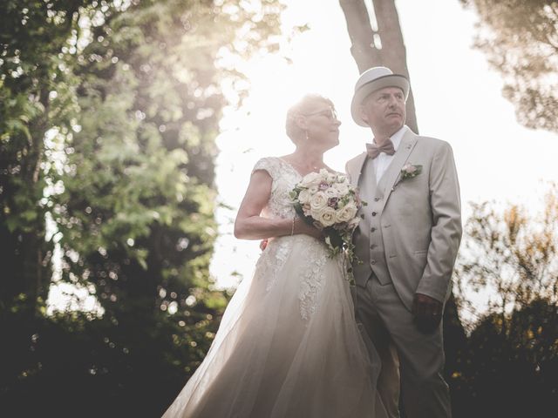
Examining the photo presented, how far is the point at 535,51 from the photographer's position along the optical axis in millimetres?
6301

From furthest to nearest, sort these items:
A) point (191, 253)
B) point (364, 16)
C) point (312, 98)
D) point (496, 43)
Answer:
point (191, 253), point (496, 43), point (364, 16), point (312, 98)

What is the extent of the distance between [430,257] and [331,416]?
1132 mm

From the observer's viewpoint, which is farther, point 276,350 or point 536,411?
point 536,411

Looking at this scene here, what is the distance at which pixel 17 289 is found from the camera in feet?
24.5

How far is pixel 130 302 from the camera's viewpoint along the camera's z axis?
8406 mm

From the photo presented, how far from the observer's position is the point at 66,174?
7652 mm

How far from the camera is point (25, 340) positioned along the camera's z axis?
5.95m

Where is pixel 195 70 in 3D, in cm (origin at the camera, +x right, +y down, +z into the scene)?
(-237, -393, 1227)

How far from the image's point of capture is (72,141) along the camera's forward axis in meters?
9.28

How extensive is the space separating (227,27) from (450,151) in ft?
15.8

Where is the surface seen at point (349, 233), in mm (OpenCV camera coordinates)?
(486, 172, 2988)

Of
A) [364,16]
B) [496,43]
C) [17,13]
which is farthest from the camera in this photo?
[496,43]

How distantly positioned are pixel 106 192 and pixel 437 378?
11699 mm

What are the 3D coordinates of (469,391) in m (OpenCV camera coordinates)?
(1.96, 1.88, 4.45)

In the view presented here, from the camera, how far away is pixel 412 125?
418 cm

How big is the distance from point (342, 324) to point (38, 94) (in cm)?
584

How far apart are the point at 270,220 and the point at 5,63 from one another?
4298mm

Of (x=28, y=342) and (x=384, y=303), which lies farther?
(x=28, y=342)

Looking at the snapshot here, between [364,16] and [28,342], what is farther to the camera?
[28,342]

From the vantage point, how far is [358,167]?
11.2ft

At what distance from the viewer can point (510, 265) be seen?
4672 mm

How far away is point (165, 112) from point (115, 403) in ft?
27.9
